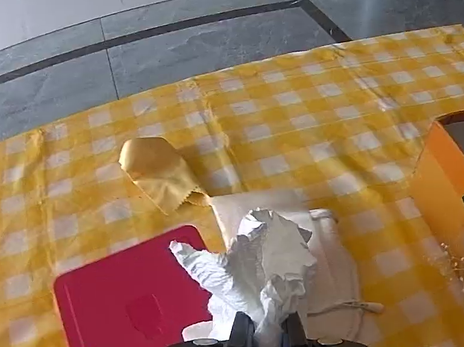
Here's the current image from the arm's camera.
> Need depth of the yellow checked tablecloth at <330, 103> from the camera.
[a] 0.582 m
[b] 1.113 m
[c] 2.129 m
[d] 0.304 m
[a] 0.582 m
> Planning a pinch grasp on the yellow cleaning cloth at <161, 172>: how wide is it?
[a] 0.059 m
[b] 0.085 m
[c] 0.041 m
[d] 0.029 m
[a] 0.059 m
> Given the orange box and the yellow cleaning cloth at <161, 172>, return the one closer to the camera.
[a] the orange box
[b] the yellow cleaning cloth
[a] the orange box
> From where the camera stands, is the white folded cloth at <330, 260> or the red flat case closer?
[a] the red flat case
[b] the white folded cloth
[a] the red flat case
